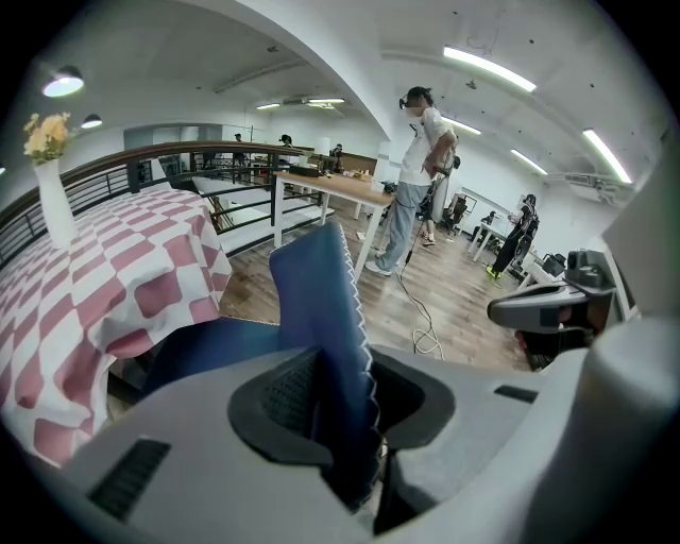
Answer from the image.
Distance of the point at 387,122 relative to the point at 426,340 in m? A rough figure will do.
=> 5.1 m.
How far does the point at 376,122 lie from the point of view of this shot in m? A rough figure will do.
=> 3.1 m.
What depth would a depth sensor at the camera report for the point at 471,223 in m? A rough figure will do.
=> 4.4 m.
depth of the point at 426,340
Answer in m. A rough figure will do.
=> 1.1 m.
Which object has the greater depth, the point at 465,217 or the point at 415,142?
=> The point at 465,217.
